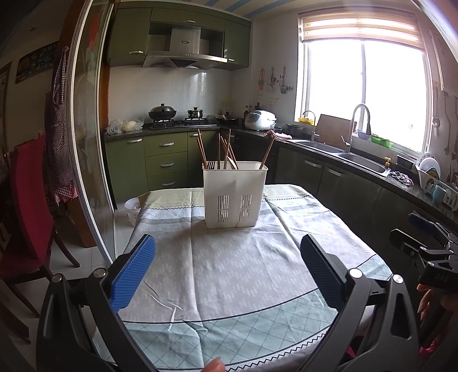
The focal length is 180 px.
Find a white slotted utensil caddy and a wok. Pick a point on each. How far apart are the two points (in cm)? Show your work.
White slotted utensil caddy: at (235, 195), depth ≈ 39.9 cm
Wok: at (162, 112), depth ≈ 164.8 cm
Difference across the image ≈ 107.3 cm
Depth difference = 164.8 − 39.9 = 124.9 cm
Straight-line distance = √(difference across the image² + depth difference²) = √(107.3² + 124.9²) = 164.7 cm
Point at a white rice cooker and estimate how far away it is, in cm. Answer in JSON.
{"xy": [260, 119], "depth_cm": 163.8}
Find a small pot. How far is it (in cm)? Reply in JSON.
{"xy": [195, 112], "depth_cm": 193.8}
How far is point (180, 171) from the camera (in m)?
1.901
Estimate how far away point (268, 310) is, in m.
0.236
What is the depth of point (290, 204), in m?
0.564
